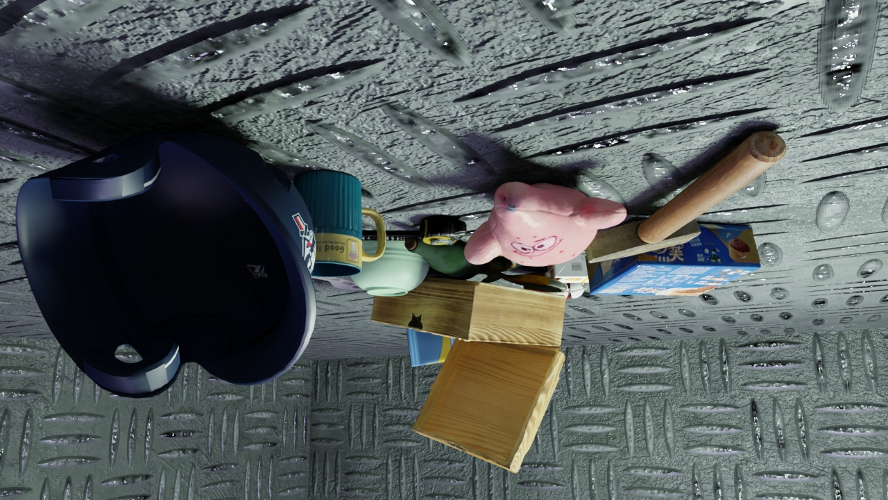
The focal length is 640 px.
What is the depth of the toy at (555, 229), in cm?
73.0
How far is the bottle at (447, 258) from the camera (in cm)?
97.9
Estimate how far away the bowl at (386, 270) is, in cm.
104.7
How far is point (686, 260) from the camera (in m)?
0.946
